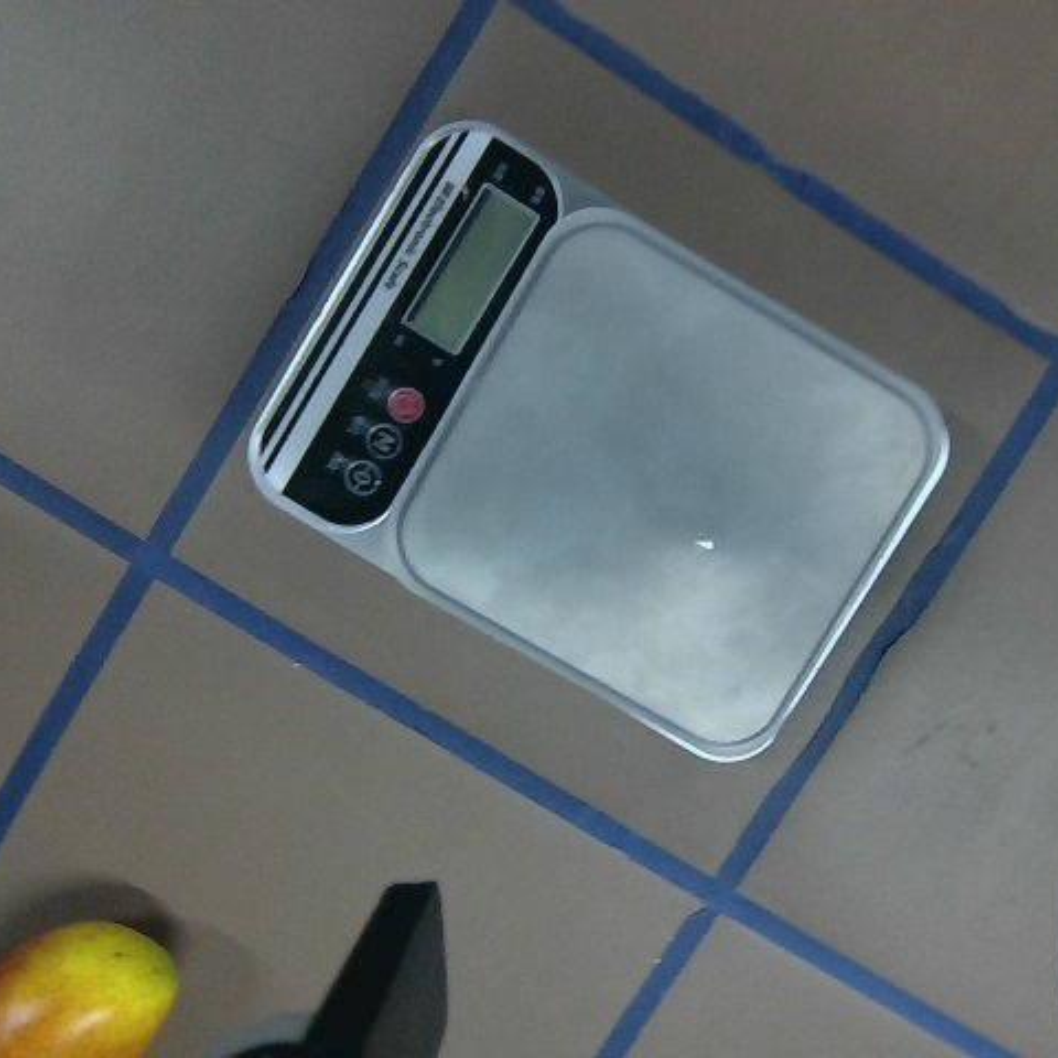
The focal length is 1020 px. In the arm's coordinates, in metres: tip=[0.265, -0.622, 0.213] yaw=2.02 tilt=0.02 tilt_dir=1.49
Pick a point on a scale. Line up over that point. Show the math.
Scale: pixel (600, 450)
Spot straight below the gripper: (696, 640)
Error right in the image: about -0.031 m
Error up in the image: about 0.065 m
Image right, in the arm's axes = (cos(yaw), sin(yaw)) = (cos(2.02), sin(2.02)) = (-0.434, 0.901)
Image up, in the arm's axes = (-sin(yaw), cos(yaw)) = (-0.901, -0.434)
Move = error right * image right + error up * image up = -0.031 * (-0.434, 0.901) + 0.065 * (-0.901, -0.434) = (-0.045, -0.056) m
Target = tip + move = (0.265, -0.622) + (-0.045, -0.056) = (0.220, -0.678) m
Distance to move = sqrt((-0.045)^2 + (-0.056)^2) = 0.072 m
Lined up to begin with (within 0.02 m)? 0.072 >= 0.02, so no
